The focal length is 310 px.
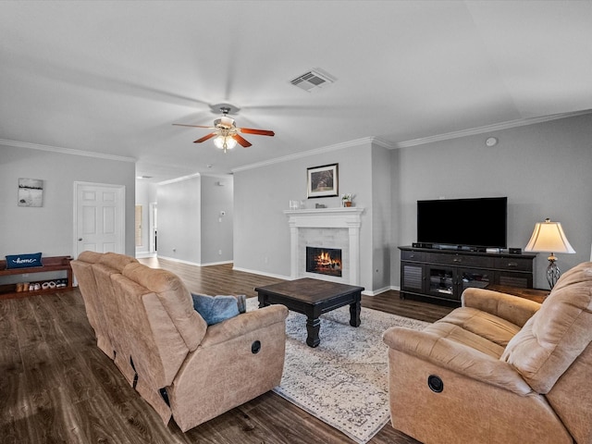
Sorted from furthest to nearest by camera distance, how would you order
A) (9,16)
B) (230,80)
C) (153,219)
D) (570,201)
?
1. (153,219)
2. (570,201)
3. (230,80)
4. (9,16)

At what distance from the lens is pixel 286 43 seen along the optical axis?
2.48 meters

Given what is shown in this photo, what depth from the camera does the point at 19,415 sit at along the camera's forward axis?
2033mm

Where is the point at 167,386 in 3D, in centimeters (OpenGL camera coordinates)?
(-76, -97, -183)

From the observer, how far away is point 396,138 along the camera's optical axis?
527cm

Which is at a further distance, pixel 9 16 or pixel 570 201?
pixel 570 201

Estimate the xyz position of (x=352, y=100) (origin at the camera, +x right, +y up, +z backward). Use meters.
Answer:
(0.67, 1.43, -3.65)

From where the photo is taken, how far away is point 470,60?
274 cm

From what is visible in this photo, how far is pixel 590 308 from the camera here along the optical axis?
129cm

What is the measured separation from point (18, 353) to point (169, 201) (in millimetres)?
7733

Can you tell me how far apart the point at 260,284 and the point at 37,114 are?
172 inches

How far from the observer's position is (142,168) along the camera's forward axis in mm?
8125

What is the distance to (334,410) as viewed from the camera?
2.10 m

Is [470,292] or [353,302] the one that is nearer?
[470,292]

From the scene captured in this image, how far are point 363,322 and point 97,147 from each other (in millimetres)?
5633

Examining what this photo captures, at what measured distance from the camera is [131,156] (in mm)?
6652

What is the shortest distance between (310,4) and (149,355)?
8.05 ft

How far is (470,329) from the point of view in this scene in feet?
7.22

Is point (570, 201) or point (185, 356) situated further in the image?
point (570, 201)

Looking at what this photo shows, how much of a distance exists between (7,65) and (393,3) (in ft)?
10.9

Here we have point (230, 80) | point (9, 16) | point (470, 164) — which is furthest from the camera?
point (470, 164)

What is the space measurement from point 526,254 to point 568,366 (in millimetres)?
3436

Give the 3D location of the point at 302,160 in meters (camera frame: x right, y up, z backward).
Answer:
(0.14, 1.27, -6.44)
